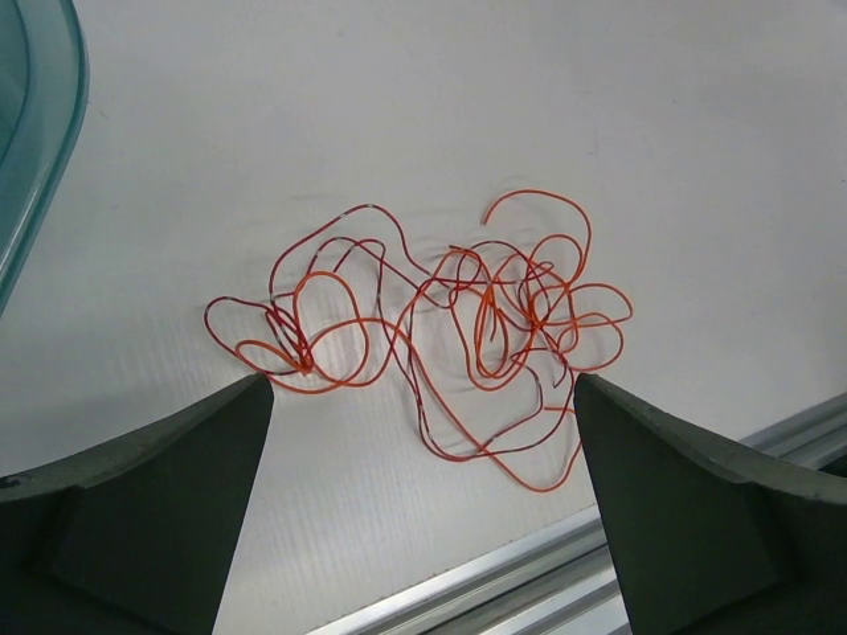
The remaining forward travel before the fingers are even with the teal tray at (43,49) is 8.9 centimetres.
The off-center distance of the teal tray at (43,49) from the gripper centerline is 12.0 centimetres to the left.
